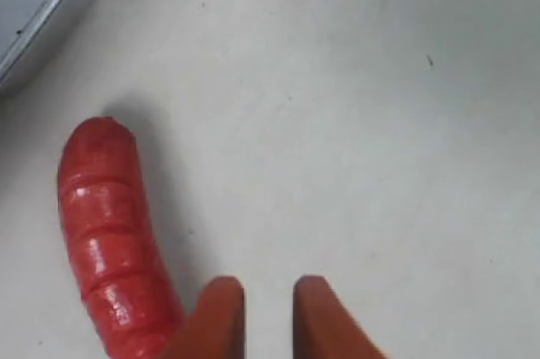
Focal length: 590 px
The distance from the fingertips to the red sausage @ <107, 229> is 8.3 cm.
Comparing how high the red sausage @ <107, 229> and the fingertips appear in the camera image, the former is higher.
